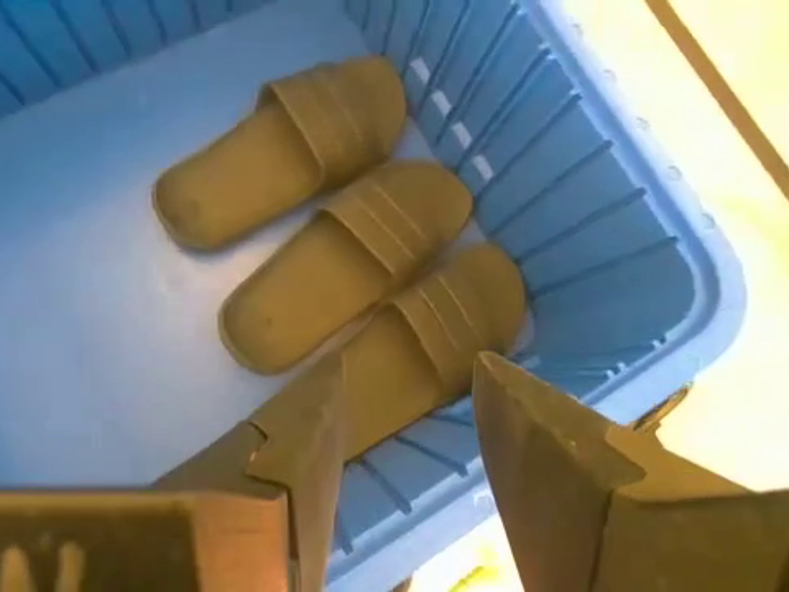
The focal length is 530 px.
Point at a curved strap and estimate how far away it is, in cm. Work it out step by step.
Position in the image: (364, 208)
Edges: (346, 189), (420, 265)
Apparent size = √((420 - 346)² + (265 - 189)²) = 106 px
Actual size ≈ 8.4 cm
Distance = focal length × actual size / apparent size = 530 × 8.4 / 106 = 42.0 cm
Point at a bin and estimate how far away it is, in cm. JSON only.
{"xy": [40, 372], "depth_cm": 40.6}
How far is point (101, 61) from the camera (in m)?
0.441
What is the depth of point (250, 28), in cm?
47.5
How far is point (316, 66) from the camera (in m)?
0.442
